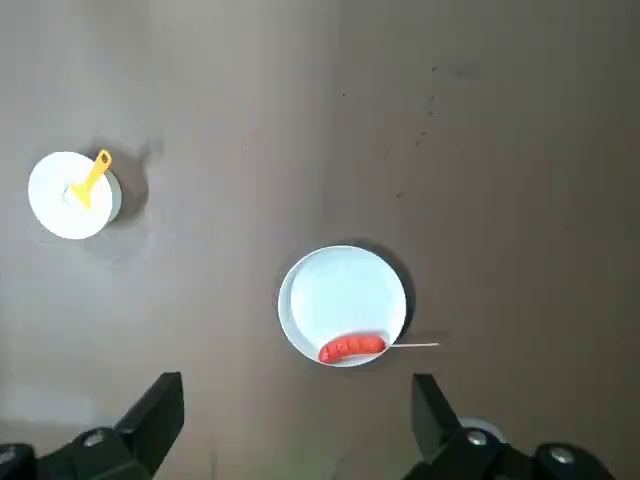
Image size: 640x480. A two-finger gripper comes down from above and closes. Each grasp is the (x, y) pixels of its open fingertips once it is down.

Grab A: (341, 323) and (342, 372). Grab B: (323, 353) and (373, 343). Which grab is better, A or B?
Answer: A

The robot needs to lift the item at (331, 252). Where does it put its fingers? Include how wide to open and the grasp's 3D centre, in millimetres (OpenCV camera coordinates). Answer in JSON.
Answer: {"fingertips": [[336, 370], [341, 324]], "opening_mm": 75, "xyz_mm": [26, 158, 579]}

